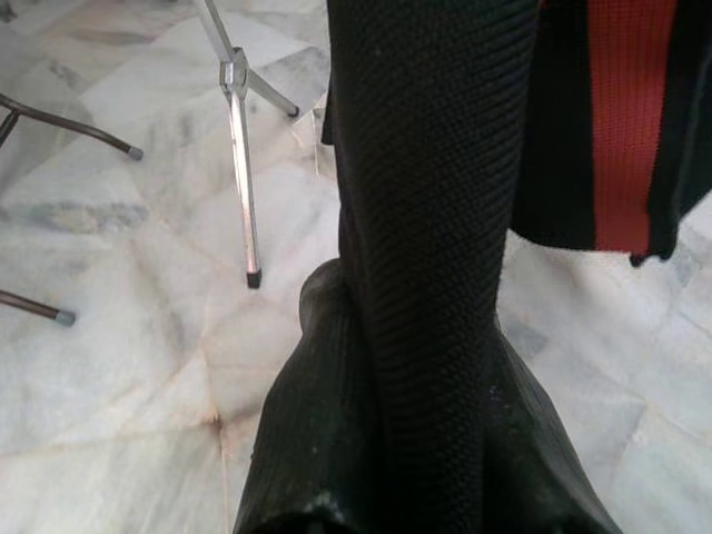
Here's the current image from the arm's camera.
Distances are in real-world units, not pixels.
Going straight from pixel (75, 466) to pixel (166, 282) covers 0.332 meters.
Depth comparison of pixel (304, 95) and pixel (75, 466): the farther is pixel (304, 95).
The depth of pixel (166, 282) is 0.843 meters.
